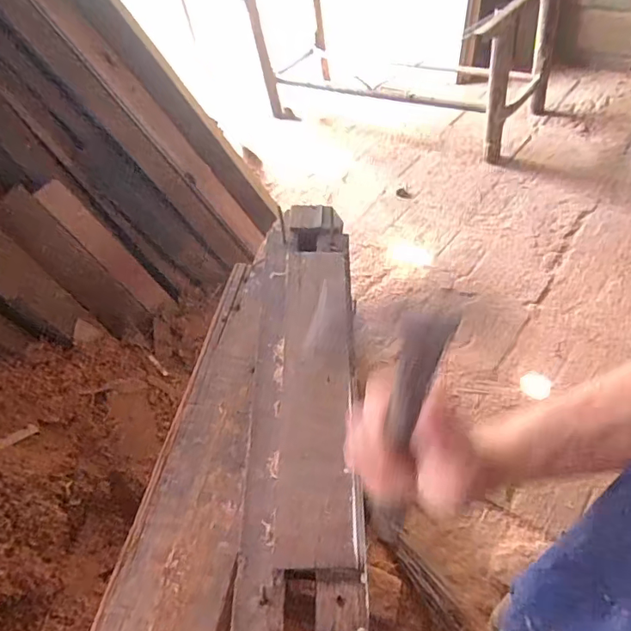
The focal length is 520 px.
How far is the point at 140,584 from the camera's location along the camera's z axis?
55.6cm

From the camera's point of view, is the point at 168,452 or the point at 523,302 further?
the point at 523,302

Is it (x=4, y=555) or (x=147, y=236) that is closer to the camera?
(x=4, y=555)

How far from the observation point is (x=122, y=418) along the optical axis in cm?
121.5

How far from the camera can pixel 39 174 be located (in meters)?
1.259

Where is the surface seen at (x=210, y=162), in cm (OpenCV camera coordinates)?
(-29.6, -43.1, 147.1)

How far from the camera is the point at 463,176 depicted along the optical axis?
79.09 inches

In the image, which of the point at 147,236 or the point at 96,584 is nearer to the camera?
the point at 96,584

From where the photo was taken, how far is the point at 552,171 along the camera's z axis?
2021mm

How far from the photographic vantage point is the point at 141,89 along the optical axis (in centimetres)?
131.4

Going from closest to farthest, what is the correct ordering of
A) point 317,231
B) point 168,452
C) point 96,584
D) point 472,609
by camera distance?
point 168,452, point 317,231, point 96,584, point 472,609

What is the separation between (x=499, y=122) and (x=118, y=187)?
146.0cm

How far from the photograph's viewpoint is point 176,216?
1.495 meters

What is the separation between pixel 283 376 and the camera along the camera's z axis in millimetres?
662

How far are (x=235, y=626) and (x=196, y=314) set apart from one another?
3.601 ft

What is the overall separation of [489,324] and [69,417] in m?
1.151

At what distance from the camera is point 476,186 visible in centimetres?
195.8

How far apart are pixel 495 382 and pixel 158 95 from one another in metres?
1.208

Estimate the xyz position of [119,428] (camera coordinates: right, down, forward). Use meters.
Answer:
(-0.448, 0.259, 1.201)

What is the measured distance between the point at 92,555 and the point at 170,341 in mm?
557

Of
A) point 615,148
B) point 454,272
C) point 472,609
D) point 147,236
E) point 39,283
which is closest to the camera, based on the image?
point 472,609

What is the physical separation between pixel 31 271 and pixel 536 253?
149.2 cm

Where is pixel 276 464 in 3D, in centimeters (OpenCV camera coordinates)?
(-4.3, 16.6, 58.3)
